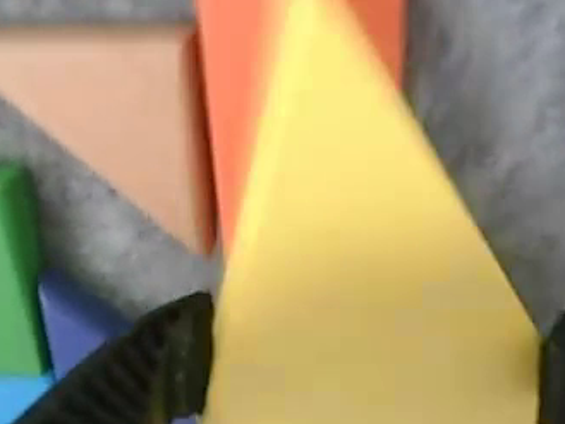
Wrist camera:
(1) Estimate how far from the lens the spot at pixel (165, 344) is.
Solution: roughly 4.5 in
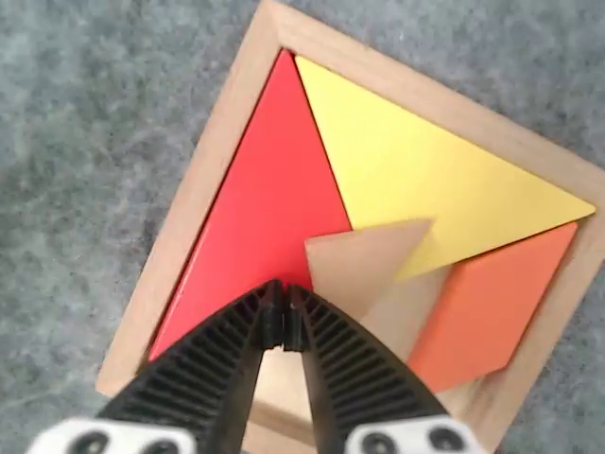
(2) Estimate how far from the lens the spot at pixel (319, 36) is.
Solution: roughly 4.8 in
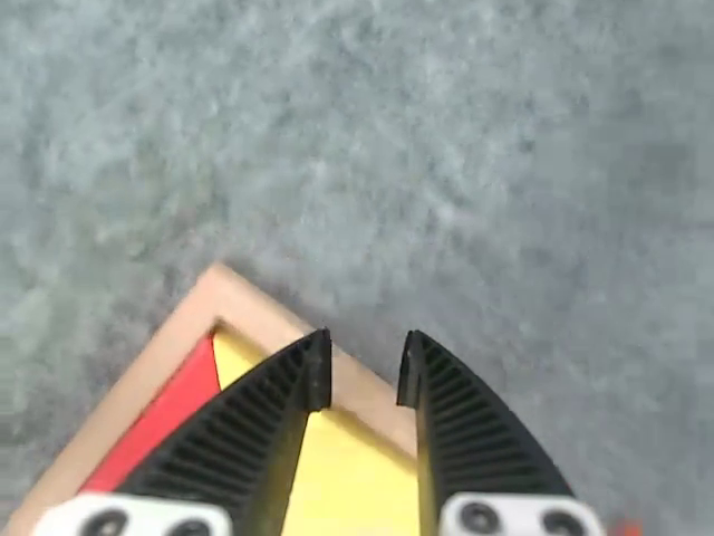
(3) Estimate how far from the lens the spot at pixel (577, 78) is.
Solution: roughly 5.4 in
